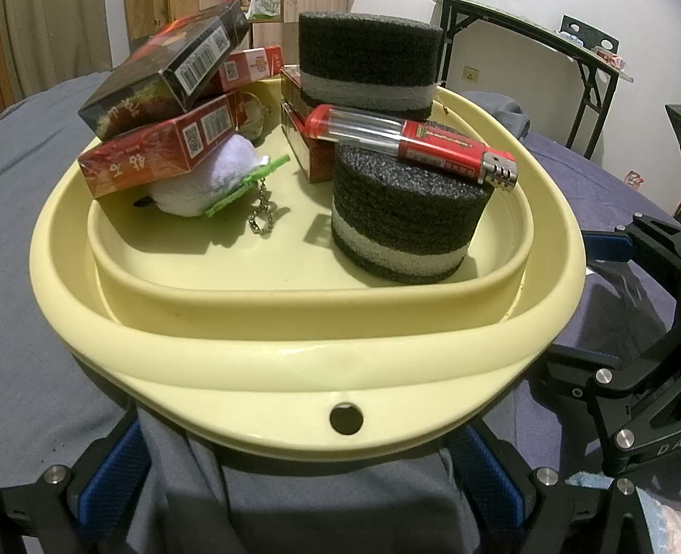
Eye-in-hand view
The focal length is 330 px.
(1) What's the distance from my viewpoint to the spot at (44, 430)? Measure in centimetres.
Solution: 7.9 centimetres
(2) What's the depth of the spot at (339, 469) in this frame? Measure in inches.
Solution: 3.7 inches
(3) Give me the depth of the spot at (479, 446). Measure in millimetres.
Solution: 89 millimetres
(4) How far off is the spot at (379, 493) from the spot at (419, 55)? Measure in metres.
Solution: 0.166 metres
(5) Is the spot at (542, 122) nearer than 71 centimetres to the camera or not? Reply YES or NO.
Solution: NO
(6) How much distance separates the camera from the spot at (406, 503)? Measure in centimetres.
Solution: 8.8 centimetres
